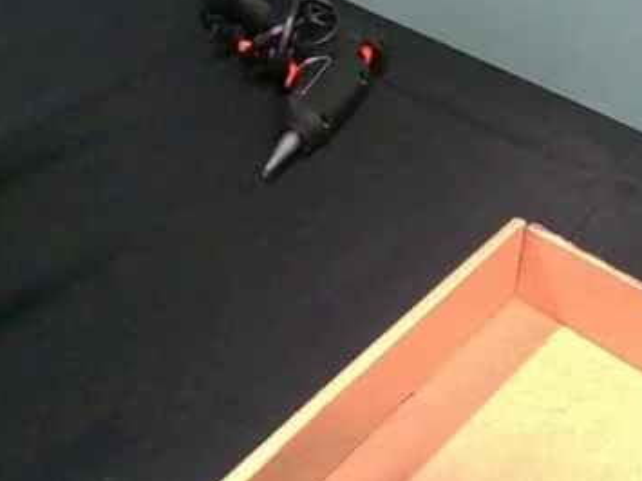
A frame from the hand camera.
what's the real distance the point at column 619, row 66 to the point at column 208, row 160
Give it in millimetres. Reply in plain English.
It's about 464 mm.

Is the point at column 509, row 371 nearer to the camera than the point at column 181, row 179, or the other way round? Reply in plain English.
The closer one is the point at column 509, row 371.

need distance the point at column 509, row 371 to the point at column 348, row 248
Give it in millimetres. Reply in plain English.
93 mm

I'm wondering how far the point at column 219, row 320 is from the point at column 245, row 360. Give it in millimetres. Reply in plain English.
My estimate is 24 mm.

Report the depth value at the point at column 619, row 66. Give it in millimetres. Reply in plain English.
665 mm from the camera.

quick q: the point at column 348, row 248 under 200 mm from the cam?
no

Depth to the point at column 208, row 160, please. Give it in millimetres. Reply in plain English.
The depth is 372 mm.

